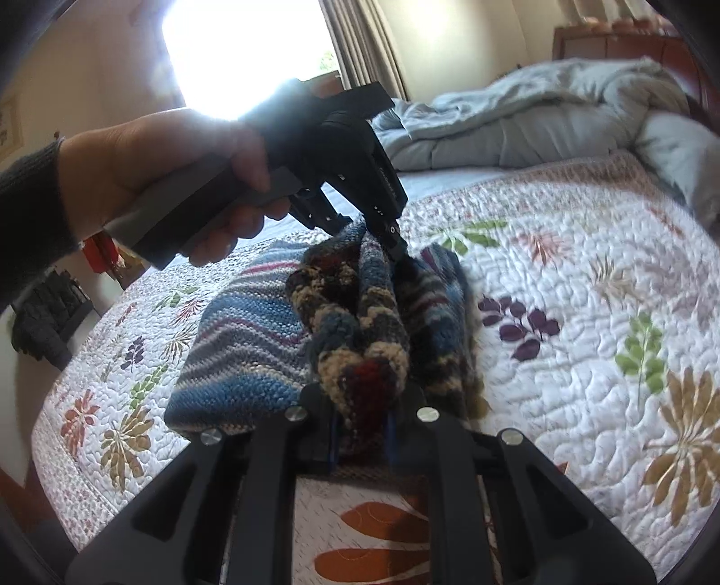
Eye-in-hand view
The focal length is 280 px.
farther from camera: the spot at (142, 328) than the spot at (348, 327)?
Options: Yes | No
Yes
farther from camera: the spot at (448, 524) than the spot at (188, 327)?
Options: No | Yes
No
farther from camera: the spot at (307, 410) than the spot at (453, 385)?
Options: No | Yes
No
